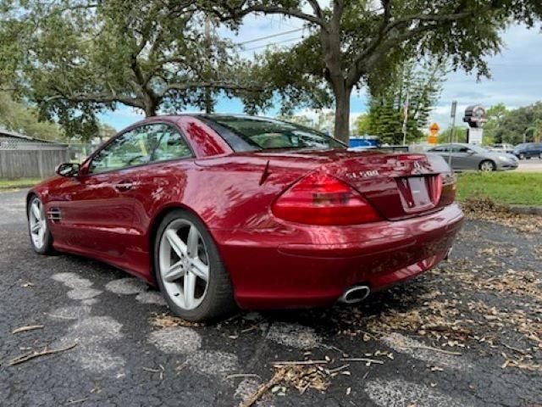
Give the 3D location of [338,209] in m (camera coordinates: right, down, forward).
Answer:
(0.34, 0.03, 2.28)

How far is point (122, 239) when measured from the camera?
3.37 meters

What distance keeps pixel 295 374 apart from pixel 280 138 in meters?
1.69

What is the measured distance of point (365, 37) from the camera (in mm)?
13062

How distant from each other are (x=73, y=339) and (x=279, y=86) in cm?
1455

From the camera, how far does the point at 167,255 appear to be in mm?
3010

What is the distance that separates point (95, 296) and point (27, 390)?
131cm

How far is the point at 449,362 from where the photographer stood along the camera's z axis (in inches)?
89.8

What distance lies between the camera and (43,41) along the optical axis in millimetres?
12523

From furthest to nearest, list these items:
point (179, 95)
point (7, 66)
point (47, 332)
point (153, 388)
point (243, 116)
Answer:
point (179, 95)
point (7, 66)
point (243, 116)
point (47, 332)
point (153, 388)

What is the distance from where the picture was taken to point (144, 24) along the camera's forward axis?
10.1m

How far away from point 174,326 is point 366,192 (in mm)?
1432

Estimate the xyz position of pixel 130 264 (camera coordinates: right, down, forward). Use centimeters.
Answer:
(-104, 45, 335)

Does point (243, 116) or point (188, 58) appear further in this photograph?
point (188, 58)

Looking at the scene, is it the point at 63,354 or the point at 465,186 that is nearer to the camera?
the point at 63,354

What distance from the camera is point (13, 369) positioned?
7.45 ft

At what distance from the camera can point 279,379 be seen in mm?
2141

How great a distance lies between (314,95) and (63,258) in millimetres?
14969

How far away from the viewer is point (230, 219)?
2492 mm

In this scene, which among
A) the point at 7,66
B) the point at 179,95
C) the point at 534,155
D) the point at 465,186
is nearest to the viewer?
the point at 465,186

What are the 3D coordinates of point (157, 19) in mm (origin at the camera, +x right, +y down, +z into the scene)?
(-2593, -4173, 10258)

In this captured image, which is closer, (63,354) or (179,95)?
(63,354)

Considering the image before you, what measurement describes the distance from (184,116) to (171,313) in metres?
1.39
